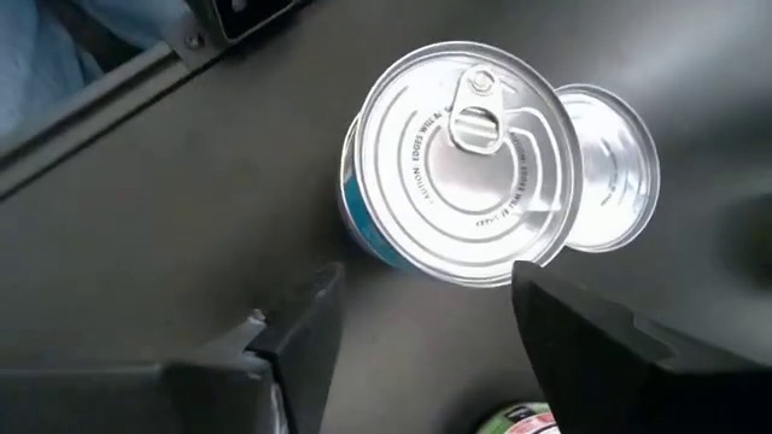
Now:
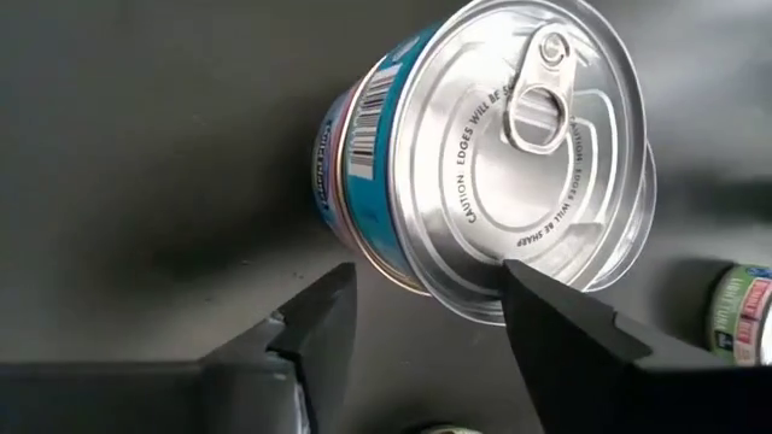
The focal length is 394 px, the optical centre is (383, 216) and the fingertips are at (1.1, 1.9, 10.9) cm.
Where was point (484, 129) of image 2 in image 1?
[432, 137]
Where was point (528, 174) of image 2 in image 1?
[477, 169]
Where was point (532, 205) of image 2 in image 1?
[485, 193]
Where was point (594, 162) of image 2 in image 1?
[538, 161]
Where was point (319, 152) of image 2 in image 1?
[338, 195]
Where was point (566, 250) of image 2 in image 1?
[527, 232]
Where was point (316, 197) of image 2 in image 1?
[346, 227]
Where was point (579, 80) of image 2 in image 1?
[510, 101]
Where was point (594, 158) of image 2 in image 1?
[537, 158]
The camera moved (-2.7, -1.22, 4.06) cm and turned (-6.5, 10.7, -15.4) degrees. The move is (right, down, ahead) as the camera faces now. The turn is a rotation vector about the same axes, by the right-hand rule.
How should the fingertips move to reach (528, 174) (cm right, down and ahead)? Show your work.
In image 1: (477, 169)
Lens distortion: small
With the camera's turn undone = (477, 169) rotated by (6.5, -10.7, 15.4) degrees = (418, 142)
Parallax in x = 418 - 528 = -110 px
Pixels from centre = 418 - 383 = 35 px
Depth = (focal length * move right - pixels from centre * move ahead) / parallax = (394 * (-2.7) - 35 * 4.06) / (-110) = (-1063.8 - 142.1) / (-110) = -1205.9 / (-110) = 11.0 cm
Right of the camera = (x - centre x) * depth / focal length = (528 - 383) * 11.0 / 394 = 4.0 cm
Down from the camera = (y - centre y) * depth / focal length = (174 - 216) * 11.0 / 394 = -1.2 cm
From the fingertips = (right, down, depth) - fingertips = (4.0, -1.2, 11.0) - (1.1, 1.9, 10.9) = (2.9, -3.1, 0.1) cm
Between the fingers? no
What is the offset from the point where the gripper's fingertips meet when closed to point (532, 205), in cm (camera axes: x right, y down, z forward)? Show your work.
In image 1: (485, 193)
Lens distortion: small
With the camera's turn undone = (485, 193) rotated by (6.5, -10.7, 15.4) degrees = (419, 167)
Parallax in x = 419 - 532 = -113 px
Pixels from centre = 419 - 383 = 36 px
Depth = (focal length * move right - pixels from centre * move ahead) / parallax = (394 * (-2.7) - 36 * 4.06) / (-113) = (-1063.8 - 146.16) / (-113) = -1209.96 / (-113) = 10.7 cm
Right of the camera = (x - centre x) * depth / focal length = (532 - 383) * 10.7 / 394 = 4.0 cm
Down from the camera = (y - centre y) * depth / focal length = (205 - 216) * 10.7 / 394 = -0.3 cm
From the fingertips = (right, down, depth) - fingertips = (4.0, -0.3, 10.7) - (1.1, 1.9, 10.9) = (2.9, -2.2, -0.2) cm
Between the fingers? no
